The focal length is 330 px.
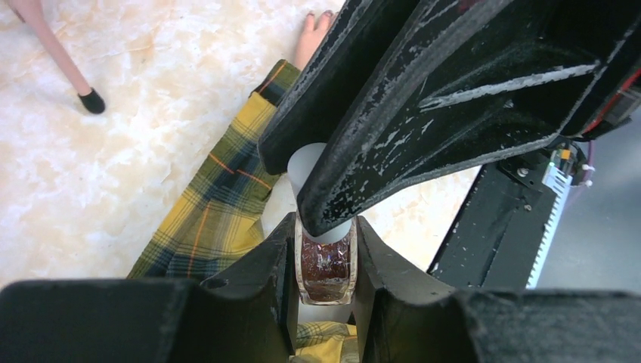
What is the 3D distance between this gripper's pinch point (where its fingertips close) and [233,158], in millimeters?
222

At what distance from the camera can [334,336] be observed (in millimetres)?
267

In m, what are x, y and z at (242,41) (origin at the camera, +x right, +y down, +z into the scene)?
(-0.116, -0.195, 0.452)

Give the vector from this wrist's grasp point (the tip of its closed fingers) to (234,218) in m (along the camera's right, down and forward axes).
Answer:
(-0.089, 0.016, 0.169)

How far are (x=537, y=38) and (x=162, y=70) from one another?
1.408ft

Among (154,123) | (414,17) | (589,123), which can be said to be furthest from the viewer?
(154,123)

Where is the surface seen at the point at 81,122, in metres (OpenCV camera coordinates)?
(-0.274, -0.066, 0.362)

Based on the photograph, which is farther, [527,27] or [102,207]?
[102,207]

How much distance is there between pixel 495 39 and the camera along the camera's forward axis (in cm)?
7.2

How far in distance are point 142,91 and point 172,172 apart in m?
0.113

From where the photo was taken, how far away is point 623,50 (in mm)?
73

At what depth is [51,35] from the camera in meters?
0.299

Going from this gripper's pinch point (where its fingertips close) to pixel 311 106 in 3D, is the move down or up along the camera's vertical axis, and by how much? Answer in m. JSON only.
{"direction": "up", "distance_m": 0.037}

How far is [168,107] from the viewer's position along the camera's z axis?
393 millimetres

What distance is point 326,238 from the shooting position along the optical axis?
10.1cm

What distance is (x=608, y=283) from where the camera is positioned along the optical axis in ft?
1.464

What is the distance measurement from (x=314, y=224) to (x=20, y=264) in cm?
36.8

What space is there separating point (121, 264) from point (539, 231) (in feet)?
1.688

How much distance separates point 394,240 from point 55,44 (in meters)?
0.405

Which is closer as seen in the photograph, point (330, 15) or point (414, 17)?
point (414, 17)

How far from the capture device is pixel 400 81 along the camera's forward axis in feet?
0.201

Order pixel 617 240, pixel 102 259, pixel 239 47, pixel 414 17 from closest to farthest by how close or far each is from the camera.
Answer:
1. pixel 414 17
2. pixel 102 259
3. pixel 239 47
4. pixel 617 240

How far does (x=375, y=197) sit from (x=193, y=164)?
0.335 metres

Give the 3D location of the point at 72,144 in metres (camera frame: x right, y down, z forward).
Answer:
(-0.275, -0.041, 0.352)

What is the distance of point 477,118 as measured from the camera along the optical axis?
9.5 cm

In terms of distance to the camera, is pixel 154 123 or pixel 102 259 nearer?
pixel 102 259

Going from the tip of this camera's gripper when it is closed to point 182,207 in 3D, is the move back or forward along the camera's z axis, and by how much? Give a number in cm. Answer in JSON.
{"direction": "forward", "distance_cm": 16.4}
